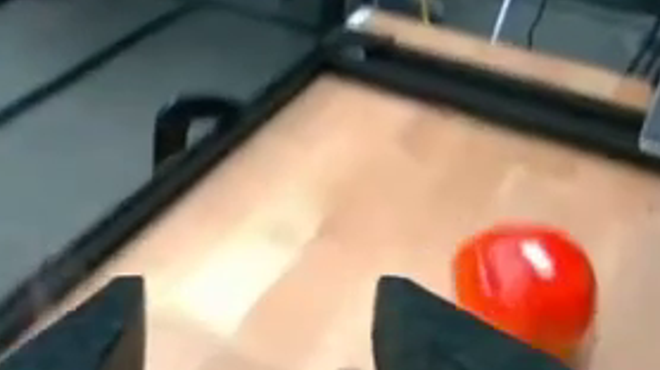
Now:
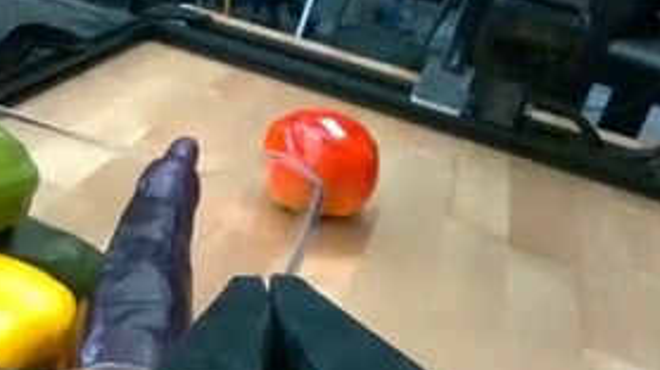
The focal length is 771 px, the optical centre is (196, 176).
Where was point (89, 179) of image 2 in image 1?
[256, 304]
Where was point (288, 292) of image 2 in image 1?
on the gripper
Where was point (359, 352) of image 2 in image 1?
on the gripper
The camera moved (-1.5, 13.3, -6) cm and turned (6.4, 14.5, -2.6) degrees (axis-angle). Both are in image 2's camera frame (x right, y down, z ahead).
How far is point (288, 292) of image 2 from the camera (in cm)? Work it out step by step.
Match in image 1: it moves with the camera, so can't triangulate
Depth by eye ≈ 10.0 cm
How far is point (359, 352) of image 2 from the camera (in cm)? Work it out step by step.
Match in image 1: it moves with the camera, so can't triangulate
Depth by eye ≈ 8.0 cm
